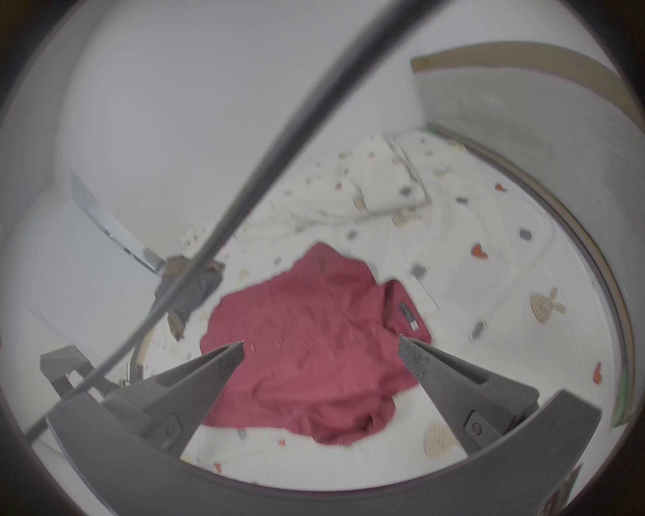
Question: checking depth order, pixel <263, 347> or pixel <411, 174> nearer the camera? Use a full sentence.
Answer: Between pixel <411, 174> and pixel <263, 347>, the nearer to the camera turns out to be pixel <263, 347>.

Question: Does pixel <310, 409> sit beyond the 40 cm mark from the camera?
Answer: nope

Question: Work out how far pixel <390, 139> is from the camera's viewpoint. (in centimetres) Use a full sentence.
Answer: The distance from the camera to pixel <390, 139> is 76.8 cm.

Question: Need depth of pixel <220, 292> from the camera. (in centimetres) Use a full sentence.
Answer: Pixel <220, 292> is at a depth of 68.6 cm.

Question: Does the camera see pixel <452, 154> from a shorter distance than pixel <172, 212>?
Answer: yep

